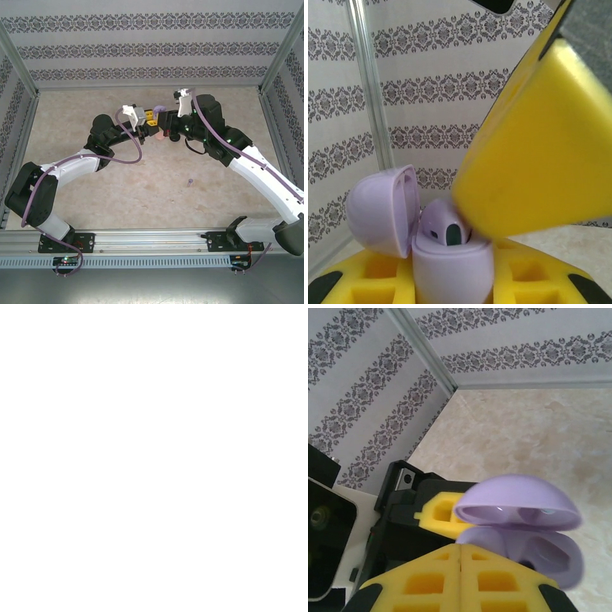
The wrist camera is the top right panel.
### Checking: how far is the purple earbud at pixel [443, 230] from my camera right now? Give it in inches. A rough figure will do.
2 in.

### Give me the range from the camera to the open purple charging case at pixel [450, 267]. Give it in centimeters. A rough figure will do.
5 cm.

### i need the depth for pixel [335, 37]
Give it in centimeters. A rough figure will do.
62 cm.

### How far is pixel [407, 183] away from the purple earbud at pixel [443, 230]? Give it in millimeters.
23 mm.

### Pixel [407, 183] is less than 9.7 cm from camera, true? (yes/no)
Yes.

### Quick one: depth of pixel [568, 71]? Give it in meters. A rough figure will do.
0.04 m.

